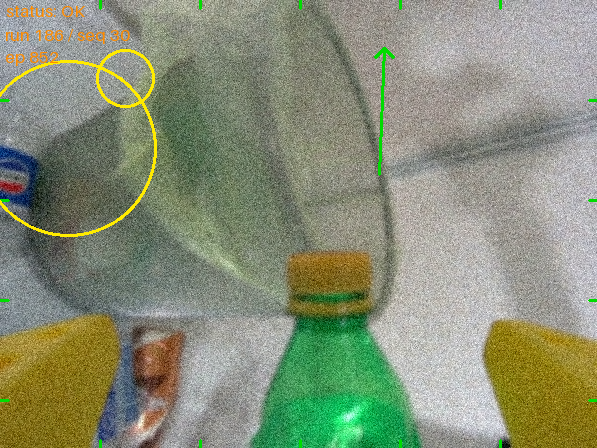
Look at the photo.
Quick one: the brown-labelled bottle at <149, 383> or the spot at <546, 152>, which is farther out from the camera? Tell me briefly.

Looks like the spot at <546, 152>.

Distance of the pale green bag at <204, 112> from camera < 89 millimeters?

No.

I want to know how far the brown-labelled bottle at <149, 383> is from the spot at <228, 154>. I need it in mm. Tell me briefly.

Around 285 millimeters, point to point.

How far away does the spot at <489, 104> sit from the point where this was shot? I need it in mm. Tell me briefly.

Roughly 689 millimeters from the viewpoint.

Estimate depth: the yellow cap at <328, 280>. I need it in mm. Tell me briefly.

112 millimeters.

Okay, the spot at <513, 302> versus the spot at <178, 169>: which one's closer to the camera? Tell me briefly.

the spot at <178, 169>

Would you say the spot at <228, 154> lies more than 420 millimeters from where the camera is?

No.

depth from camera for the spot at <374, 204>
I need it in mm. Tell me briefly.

It's roughly 404 millimeters from the lens.

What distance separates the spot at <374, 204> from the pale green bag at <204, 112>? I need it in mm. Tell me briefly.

I'd say 269 millimeters.

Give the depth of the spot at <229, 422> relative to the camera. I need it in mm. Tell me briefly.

It's about 524 millimeters away.

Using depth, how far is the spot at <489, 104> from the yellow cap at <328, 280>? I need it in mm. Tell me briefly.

Close to 719 millimeters.

